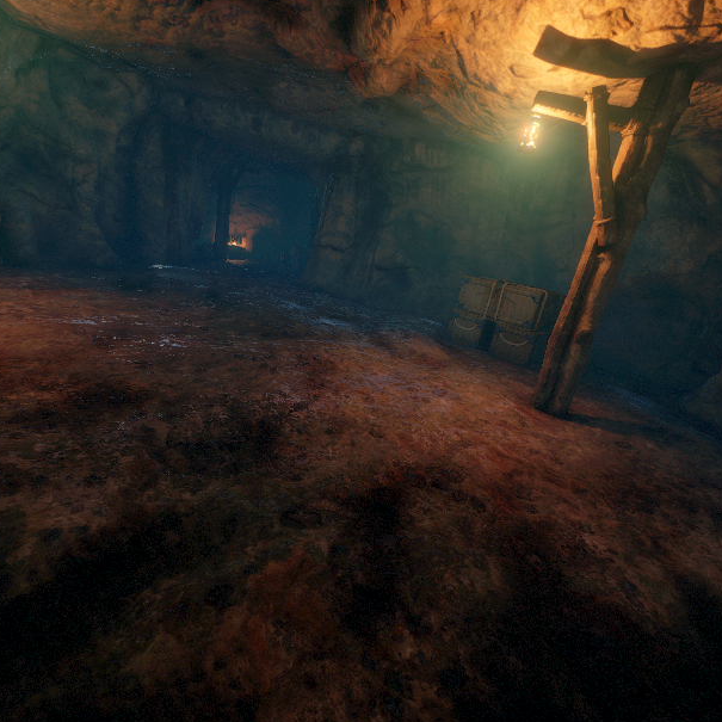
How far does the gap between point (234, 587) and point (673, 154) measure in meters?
11.2

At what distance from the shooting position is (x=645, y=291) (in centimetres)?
982

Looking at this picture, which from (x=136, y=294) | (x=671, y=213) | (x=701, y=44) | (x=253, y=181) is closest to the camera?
(x=701, y=44)

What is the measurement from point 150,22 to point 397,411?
751cm

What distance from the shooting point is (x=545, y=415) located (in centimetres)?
573

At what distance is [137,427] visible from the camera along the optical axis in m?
3.40

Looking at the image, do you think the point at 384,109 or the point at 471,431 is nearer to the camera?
the point at 471,431

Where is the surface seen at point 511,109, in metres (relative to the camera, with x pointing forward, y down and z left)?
(6.38, -4.20, -2.51)

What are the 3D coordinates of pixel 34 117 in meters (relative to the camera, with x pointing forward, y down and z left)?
(9.10, -5.73, 7.70)

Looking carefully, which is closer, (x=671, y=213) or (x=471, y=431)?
(x=471, y=431)

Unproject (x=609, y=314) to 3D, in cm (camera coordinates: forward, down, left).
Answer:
(1066, -130, -696)

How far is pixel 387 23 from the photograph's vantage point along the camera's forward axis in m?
5.15

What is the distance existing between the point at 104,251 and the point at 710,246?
15202 mm

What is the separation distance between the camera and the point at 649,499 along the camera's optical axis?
13.0 feet

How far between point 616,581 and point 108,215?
49.0ft

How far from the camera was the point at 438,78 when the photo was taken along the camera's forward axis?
6.79 metres

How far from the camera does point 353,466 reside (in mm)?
3503

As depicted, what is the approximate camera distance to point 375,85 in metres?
6.87

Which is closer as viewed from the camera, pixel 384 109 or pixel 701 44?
pixel 701 44

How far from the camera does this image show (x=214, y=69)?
8.73 metres

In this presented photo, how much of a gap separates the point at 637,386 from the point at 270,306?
8.85 meters

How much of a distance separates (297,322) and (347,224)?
6302mm

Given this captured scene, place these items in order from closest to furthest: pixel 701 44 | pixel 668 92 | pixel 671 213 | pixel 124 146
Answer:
pixel 701 44, pixel 668 92, pixel 671 213, pixel 124 146
